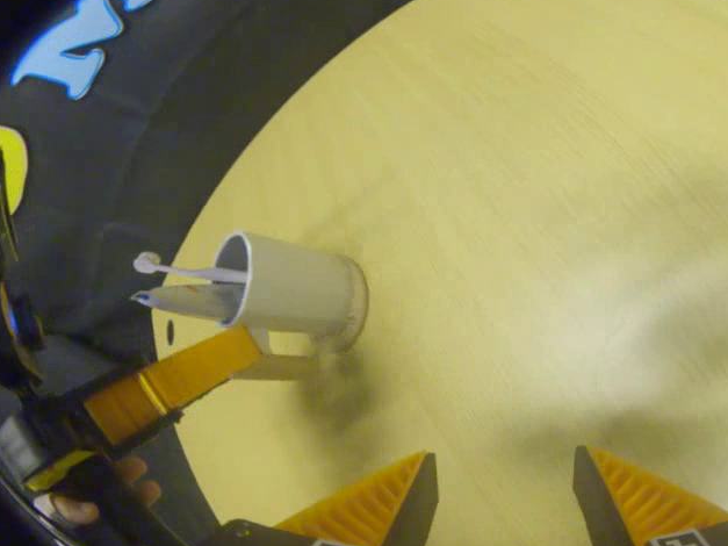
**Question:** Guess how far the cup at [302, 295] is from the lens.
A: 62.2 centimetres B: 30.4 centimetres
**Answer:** B: 30.4 centimetres

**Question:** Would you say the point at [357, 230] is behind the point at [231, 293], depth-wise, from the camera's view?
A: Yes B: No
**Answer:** A: Yes

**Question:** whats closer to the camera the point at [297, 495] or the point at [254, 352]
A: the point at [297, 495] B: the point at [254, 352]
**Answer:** B: the point at [254, 352]

